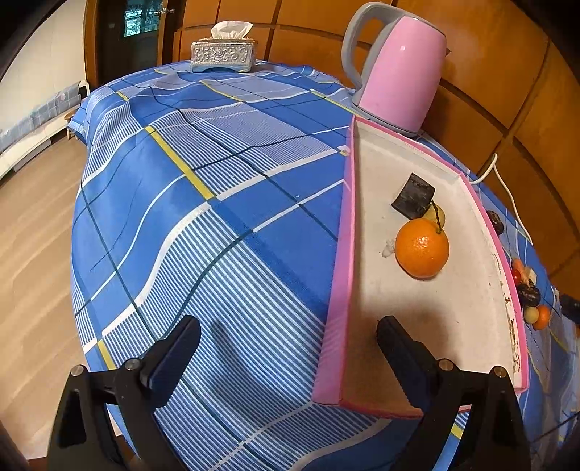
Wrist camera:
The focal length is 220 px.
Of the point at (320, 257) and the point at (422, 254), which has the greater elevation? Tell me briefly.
The point at (422, 254) is higher.
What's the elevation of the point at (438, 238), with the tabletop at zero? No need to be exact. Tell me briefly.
Its height is 34 mm.
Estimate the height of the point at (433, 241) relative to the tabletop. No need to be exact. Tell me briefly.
Its height is 32 mm.
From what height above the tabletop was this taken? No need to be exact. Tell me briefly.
The camera is at 107 mm.
